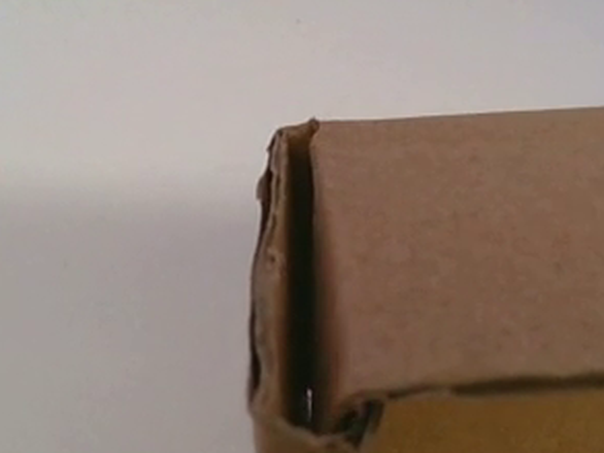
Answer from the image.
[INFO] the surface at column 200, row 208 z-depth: 29.8 cm
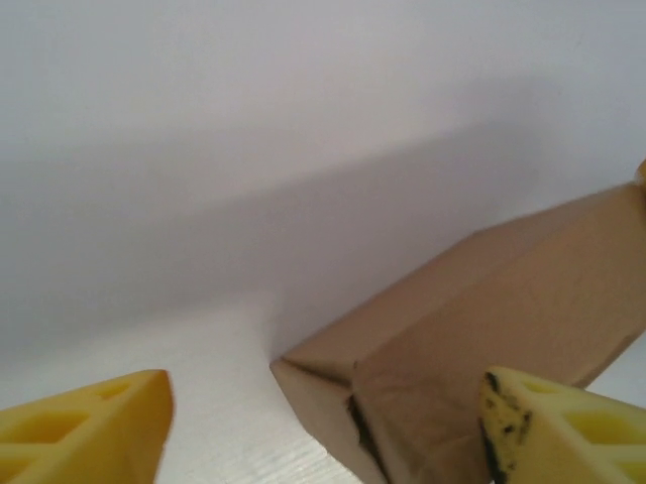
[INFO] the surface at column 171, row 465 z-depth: 17.4 cm
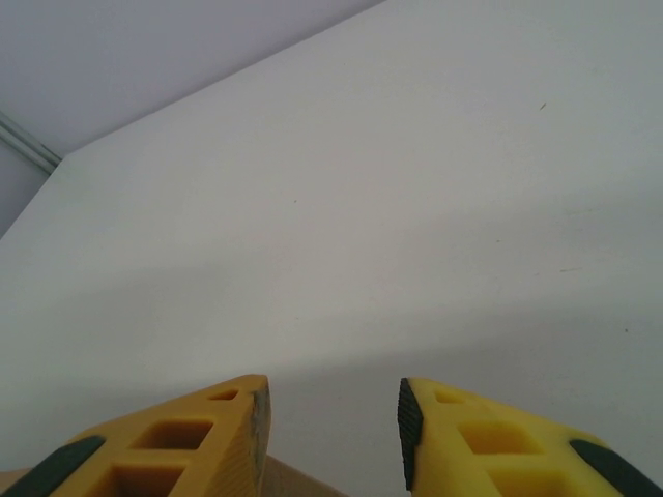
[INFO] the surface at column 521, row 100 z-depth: 25.0 cm
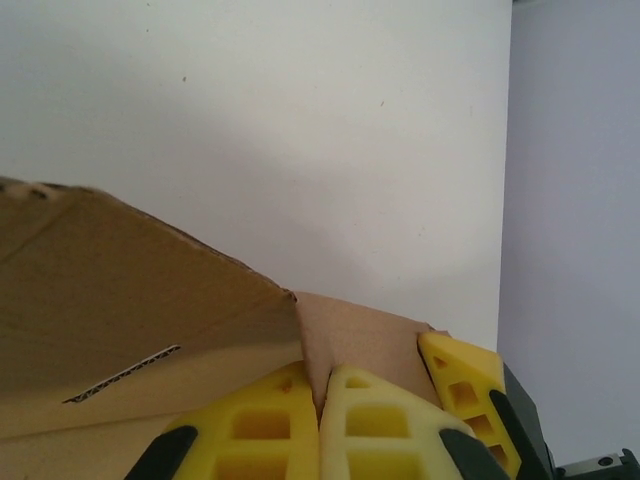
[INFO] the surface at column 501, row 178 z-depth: 57.6 cm
